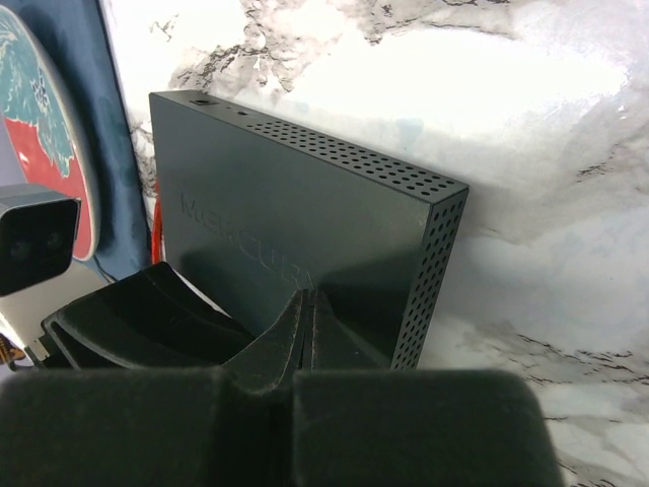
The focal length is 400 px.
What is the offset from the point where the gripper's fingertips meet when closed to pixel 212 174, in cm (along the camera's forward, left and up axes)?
(2.7, 4.5, 5.1)

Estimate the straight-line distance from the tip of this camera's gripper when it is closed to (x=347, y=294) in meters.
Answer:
0.015

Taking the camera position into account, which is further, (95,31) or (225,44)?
(95,31)

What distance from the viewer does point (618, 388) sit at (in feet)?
0.370

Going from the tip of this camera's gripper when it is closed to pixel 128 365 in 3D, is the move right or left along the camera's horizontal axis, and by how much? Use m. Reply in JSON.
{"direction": "left", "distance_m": 0.075}

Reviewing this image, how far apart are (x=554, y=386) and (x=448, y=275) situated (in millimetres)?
48

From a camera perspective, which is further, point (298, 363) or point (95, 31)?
point (95, 31)

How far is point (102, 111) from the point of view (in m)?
0.269

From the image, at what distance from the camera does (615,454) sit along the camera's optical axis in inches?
4.71

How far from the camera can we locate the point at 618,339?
0.358 ft

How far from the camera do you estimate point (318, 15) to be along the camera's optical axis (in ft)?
0.467

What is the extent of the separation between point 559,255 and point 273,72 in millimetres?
128

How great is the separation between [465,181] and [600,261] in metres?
0.043

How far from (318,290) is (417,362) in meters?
0.053

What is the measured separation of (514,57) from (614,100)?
2.7 centimetres

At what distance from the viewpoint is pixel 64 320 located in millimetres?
161

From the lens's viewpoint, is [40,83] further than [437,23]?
Yes

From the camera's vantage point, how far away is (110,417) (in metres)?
0.032

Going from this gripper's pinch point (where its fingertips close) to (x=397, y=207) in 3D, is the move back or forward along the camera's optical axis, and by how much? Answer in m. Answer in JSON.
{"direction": "back", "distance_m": 0.033}

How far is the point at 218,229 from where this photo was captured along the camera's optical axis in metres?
0.187

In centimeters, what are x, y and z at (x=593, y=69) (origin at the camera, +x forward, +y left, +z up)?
(9.4, -6.4, 4.2)

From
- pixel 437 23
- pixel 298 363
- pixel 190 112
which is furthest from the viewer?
pixel 190 112

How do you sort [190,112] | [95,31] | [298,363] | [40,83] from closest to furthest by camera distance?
1. [298,363]
2. [190,112]
3. [95,31]
4. [40,83]

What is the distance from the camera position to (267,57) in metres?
0.166

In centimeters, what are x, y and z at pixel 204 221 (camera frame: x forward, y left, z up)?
(19.4, 6.0, 1.2)

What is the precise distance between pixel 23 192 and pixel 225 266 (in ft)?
0.325

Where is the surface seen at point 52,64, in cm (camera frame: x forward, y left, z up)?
(27.9, 19.5, 12.9)
